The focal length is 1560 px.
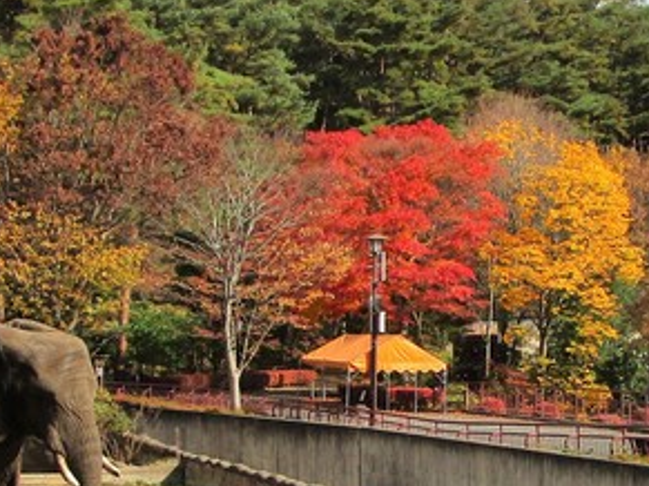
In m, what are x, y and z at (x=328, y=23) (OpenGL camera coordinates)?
(0.21, 10.18, -73.11)

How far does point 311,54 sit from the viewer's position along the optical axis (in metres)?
72.2

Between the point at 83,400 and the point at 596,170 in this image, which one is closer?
the point at 83,400

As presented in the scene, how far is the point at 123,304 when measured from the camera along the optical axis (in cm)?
4860

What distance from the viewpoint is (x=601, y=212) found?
48.2 meters

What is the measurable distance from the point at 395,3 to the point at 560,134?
1108 centimetres

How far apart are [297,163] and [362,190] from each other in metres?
3.37

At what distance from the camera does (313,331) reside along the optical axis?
5445 centimetres

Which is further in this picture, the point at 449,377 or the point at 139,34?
the point at 449,377

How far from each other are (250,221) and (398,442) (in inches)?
670

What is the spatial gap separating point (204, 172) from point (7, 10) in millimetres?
18049

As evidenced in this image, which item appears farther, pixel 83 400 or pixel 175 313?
pixel 175 313

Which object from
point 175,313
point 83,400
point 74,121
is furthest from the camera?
point 175,313

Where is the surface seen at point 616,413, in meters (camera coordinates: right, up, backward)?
(8.60, -5.02, -45.88)

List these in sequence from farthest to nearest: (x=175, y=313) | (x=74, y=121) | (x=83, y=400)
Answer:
(x=175, y=313) > (x=74, y=121) > (x=83, y=400)

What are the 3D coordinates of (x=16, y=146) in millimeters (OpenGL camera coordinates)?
(-8440, 2654, -43071)

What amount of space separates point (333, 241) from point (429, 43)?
22470mm

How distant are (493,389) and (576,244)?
227 inches

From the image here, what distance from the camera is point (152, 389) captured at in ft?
159

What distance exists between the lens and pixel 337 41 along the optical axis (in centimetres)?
6861

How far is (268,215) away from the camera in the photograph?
4542cm

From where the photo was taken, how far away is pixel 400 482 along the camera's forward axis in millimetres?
28403

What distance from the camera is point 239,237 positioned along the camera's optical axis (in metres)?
44.8
